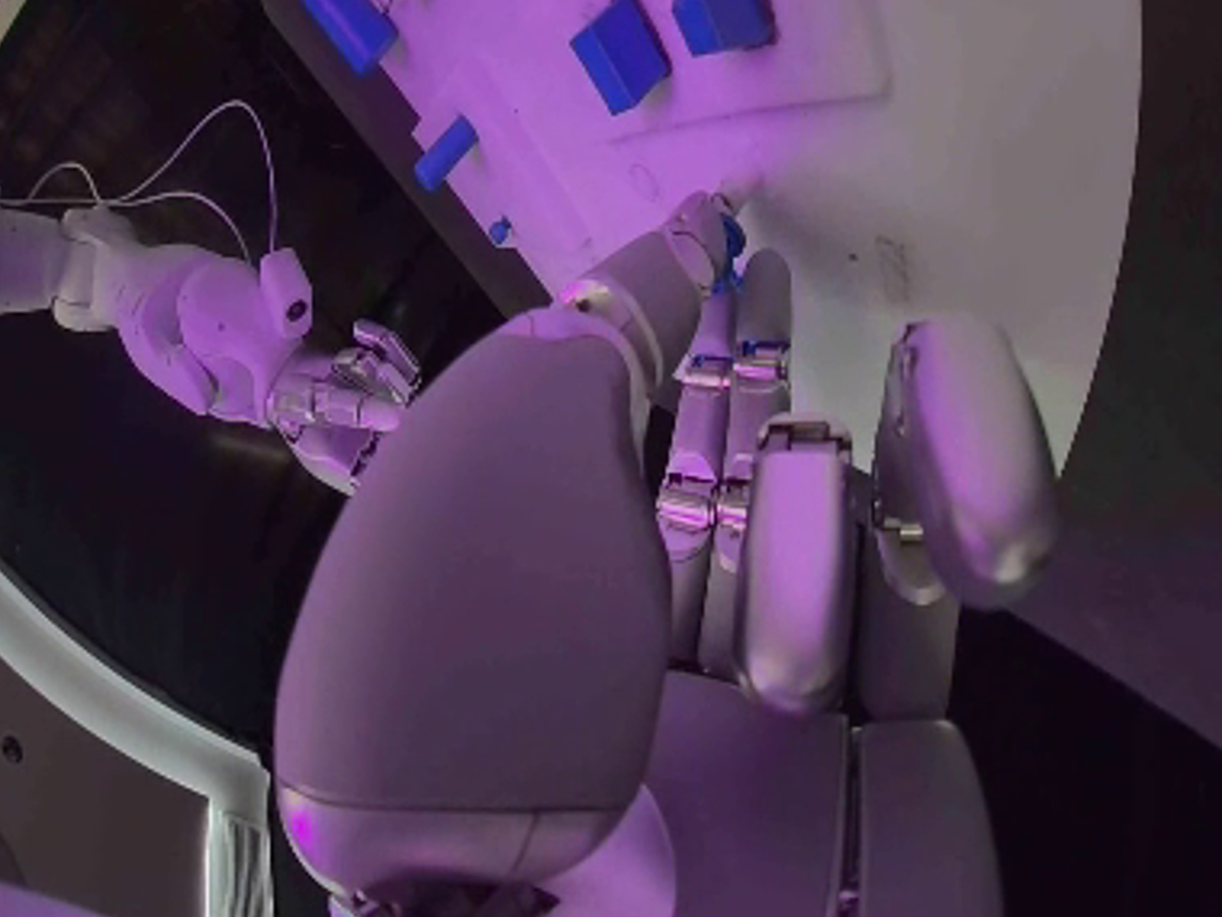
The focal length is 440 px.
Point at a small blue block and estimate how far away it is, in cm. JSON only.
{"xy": [622, 49], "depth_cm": 9.9}
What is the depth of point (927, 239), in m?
0.10
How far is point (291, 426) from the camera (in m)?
0.29
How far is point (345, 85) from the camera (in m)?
0.38
